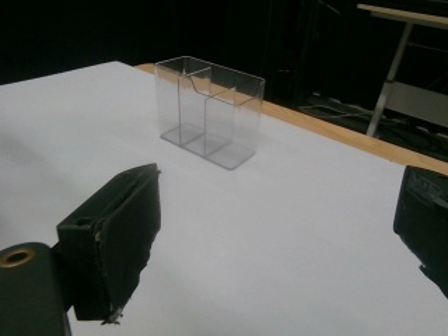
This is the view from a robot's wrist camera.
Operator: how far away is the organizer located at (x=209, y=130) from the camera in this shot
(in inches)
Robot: Depth: 14.2 inches.
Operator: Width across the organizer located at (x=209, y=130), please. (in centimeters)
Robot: About 13.4 centimeters across.
